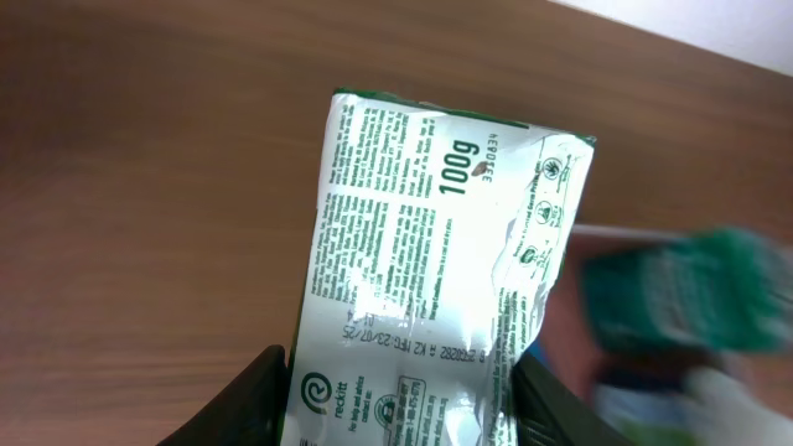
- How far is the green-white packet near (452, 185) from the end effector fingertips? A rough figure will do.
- about 5 centimetres
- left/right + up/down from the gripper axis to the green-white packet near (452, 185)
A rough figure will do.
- right by 1 centimetre and up by 4 centimetres
